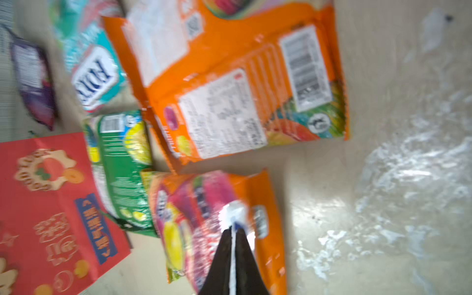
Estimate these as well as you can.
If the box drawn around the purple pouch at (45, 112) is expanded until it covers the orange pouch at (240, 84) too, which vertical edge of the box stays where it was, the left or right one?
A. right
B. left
B
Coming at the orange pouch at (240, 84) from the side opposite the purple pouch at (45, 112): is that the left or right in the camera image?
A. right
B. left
A
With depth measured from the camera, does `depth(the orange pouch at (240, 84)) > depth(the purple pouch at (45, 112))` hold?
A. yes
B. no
B
